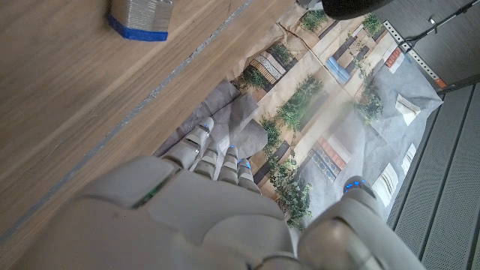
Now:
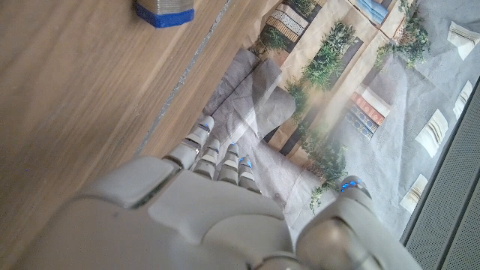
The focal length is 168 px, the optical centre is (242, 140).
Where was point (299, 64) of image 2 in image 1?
[274, 103]
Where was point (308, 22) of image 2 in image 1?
[286, 71]
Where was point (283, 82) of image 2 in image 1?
[259, 117]
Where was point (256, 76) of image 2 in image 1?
[234, 107]
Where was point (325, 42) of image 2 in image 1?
[298, 89]
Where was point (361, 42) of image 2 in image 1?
[329, 95]
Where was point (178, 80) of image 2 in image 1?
[150, 93]
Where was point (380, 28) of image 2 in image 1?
[344, 87]
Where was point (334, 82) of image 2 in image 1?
[304, 125]
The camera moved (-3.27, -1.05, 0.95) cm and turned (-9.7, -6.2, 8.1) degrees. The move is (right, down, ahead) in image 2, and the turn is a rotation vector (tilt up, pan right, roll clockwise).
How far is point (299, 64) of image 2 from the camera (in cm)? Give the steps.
In image 1: (274, 103)
Lens distortion: small, but non-square pixels can throw off triangulation
Depth ≈ 55.4 cm
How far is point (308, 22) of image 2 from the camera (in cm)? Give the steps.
In image 1: (286, 71)
Lens distortion: small, but non-square pixels can throw off triangulation
Depth ≈ 56.9 cm
